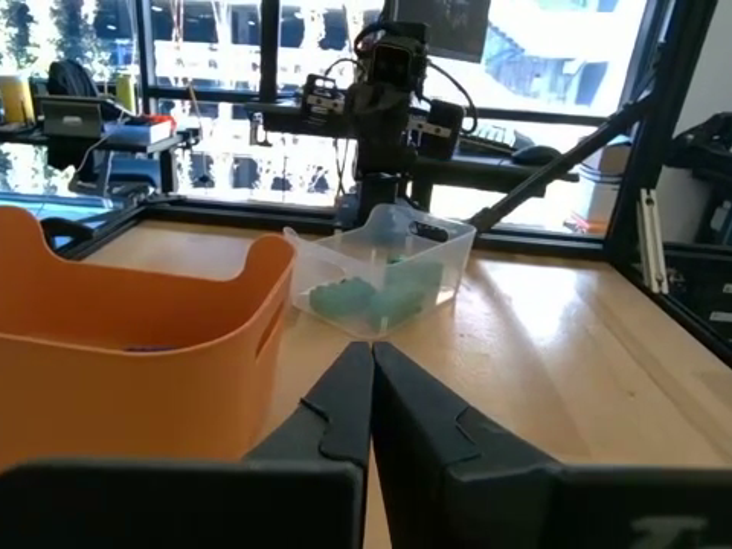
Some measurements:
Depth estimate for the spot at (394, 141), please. 58.2cm
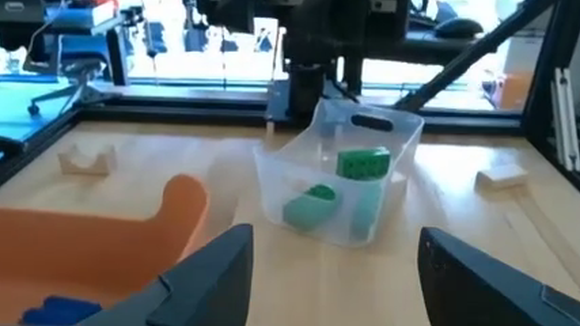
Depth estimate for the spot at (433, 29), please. 109.5cm
